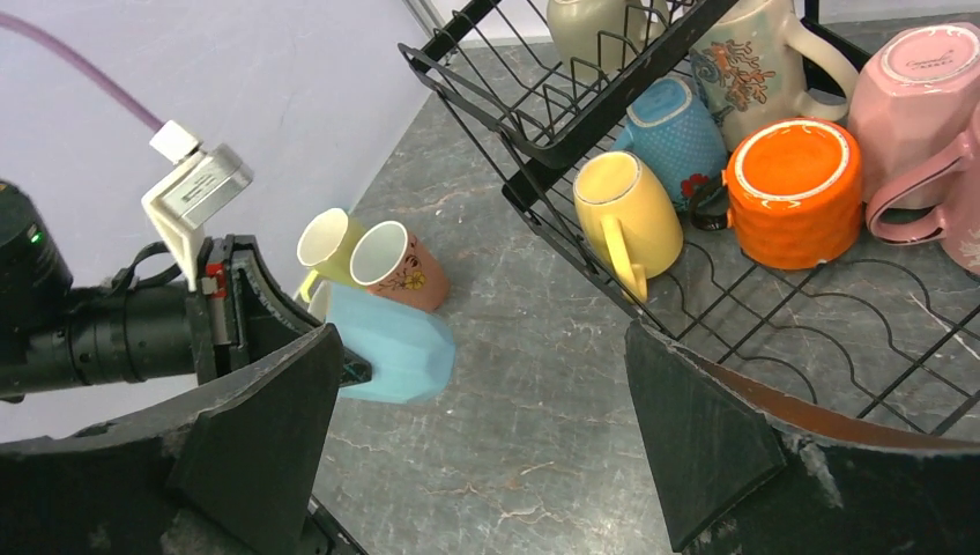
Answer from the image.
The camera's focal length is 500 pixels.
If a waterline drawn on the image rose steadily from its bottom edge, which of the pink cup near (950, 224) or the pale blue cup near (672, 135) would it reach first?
The pink cup.
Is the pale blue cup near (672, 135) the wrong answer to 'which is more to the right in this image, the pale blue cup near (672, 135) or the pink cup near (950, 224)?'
Yes.
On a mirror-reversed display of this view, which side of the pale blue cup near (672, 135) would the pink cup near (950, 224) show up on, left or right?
Left.
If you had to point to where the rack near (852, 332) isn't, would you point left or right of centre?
Left.
